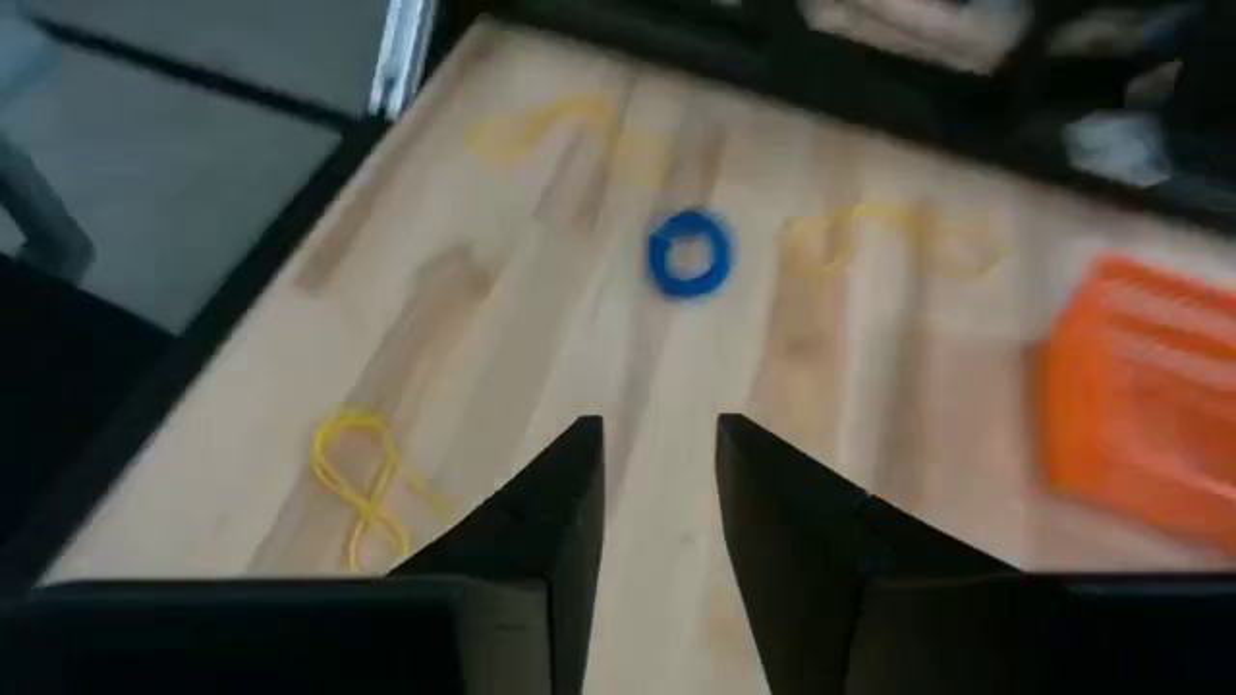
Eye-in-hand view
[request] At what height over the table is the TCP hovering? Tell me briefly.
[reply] The tool tip's height over the table is 15.5 centimeters.
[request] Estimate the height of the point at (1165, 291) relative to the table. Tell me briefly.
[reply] Relative to the table, the height of the point at (1165, 291) is 4.5 centimeters.
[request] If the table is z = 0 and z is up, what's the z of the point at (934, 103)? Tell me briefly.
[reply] Measured up from the table, the point at (934, 103) is at 2.0 centimeters.
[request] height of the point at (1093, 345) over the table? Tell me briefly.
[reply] The point at (1093, 345) is 4.5 centimeters above the table.
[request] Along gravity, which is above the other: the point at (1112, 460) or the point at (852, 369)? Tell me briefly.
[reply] Of the point at (1112, 460) and the point at (852, 369), the point at (1112, 460) is higher.
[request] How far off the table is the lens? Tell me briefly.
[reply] The camera is 25.6 centimeters above the table.
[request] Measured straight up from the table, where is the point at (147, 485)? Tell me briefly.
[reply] The point at (147, 485) is 0.0 centimeters above the table.
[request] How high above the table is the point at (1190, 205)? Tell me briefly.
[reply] Relative to the table, the height of the point at (1190, 205) is 1.5 centimeters.
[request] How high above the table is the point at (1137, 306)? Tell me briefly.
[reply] Measured up from the table, the point at (1137, 306) is at 3.5 centimeters.
